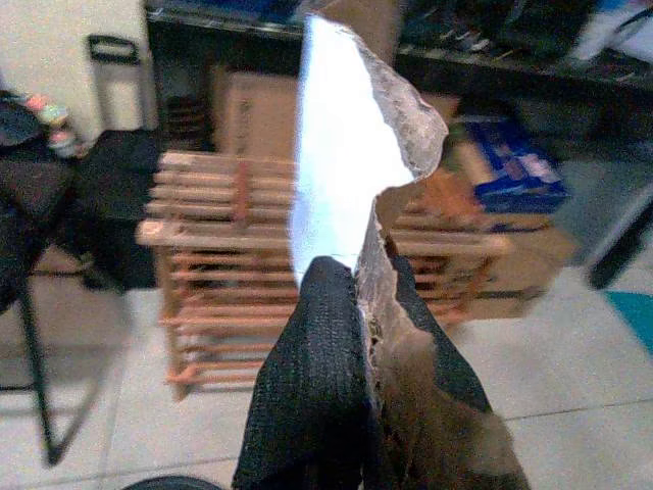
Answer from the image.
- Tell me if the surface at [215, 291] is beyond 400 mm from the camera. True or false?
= True
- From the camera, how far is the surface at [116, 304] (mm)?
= 987
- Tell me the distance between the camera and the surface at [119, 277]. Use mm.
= 992
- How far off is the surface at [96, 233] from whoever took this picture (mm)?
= 902
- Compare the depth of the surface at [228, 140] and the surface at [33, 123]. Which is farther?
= surface at [33, 123]
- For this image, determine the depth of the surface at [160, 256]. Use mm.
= 608
